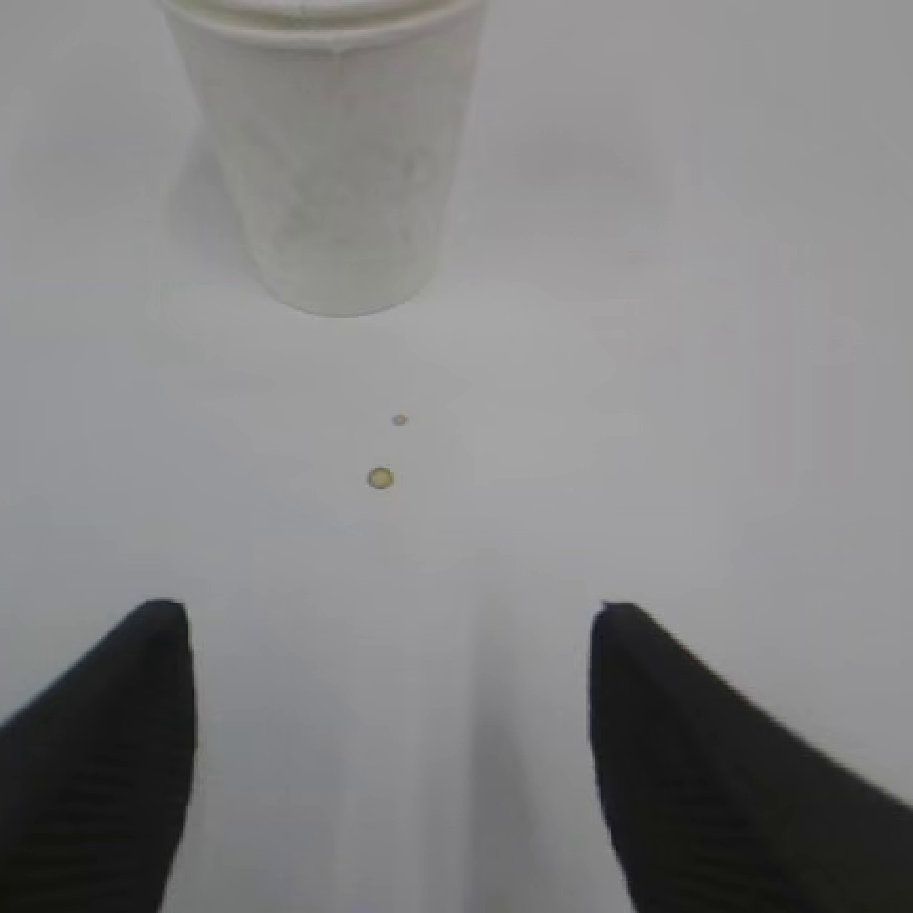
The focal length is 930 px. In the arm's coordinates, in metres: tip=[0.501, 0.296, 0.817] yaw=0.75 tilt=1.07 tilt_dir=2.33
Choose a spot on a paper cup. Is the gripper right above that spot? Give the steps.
Paper cup: at (331, 155)
Spot straight below the gripper: (393, 828)
Error right in the picture ≈ -0.013 m
Error up in the picture ≈ 0.124 m
Picture right, in the arm's axes = (cos(yaw), sin(yaw)) = (cos(0.75), sin(0.75)) = (0.732, 0.682)
Picture up, in the arm's axes = (-sin(yaw), cos(yaw)) = (-0.682, 0.732)
Move = error right * picture right + error up * picture up = -0.013 * (0.732, 0.682) + 0.124 * (-0.682, 0.732) = (-0.094, 0.082) m
Target = tip + move = (0.501, 0.296) + (-0.094, 0.082) = (0.407, 0.378) m
Distance to move = sqrt((-0.094)^2 + 0.082^2) = 0.125 m
Lined up (within 0.02 m)? 0.125 >= 0.02, so no
